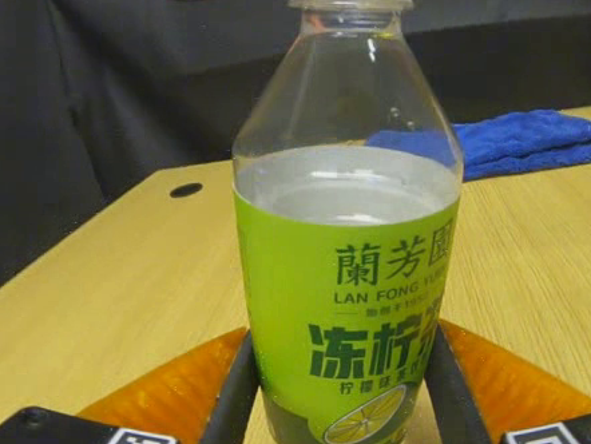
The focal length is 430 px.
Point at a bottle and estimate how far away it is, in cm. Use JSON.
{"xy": [345, 141], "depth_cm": 9.4}
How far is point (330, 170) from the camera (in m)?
0.093
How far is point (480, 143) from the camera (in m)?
0.505
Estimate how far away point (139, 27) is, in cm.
67.5
